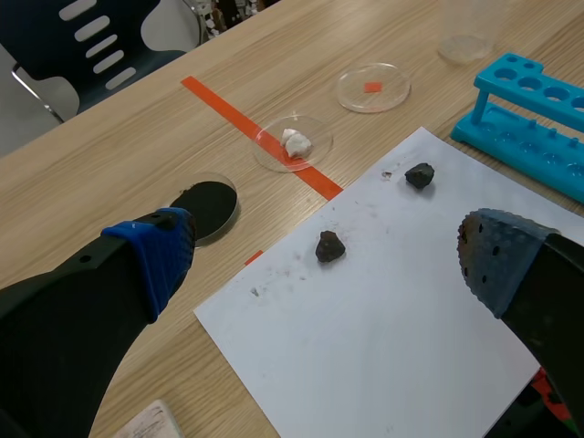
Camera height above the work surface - 28.0 centimeters
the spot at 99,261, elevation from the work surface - 22.1 centimeters
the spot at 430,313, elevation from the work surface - 0.0 centimeters
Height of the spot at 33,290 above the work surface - 23.1 centimeters
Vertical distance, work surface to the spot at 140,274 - 20.7 centimeters
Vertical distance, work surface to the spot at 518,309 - 18.5 centimeters
